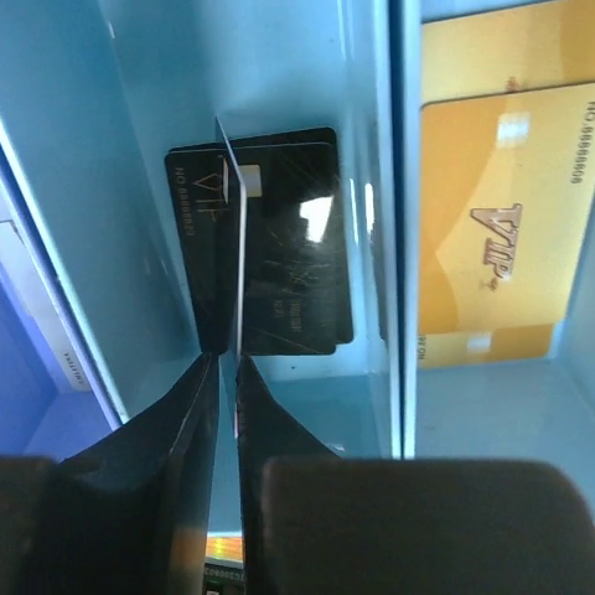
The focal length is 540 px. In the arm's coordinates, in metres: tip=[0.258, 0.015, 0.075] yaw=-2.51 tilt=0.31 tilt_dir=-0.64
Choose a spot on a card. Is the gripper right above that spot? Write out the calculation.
Card: pixel (511, 145)
Where the gripper would land: (242, 274)
Error right in the picture ≈ 0.080 m
Error up in the picture ≈ 0.049 m
Picture right, in the arm's axes = (cos(yaw), sin(yaw)) = (cos(-2.51), sin(-2.51)) = (-0.807, -0.590)
Picture up, in the arm's axes = (-sin(yaw), cos(yaw)) = (0.590, -0.807)
Move = error right × picture right + error up × picture up = 0.080 × (-0.807, -0.590) + 0.049 × (0.590, -0.807) = (-0.036, -0.087) m
Goal = tip + move = (0.258, 0.015) + (-0.036, -0.087) = (0.222, -0.072) m
Length of the move = √((-0.036)² + (-0.087)²) = 0.094 m
Lined up (within 0.02 m)? 0.094 ≥ 0.02, so no
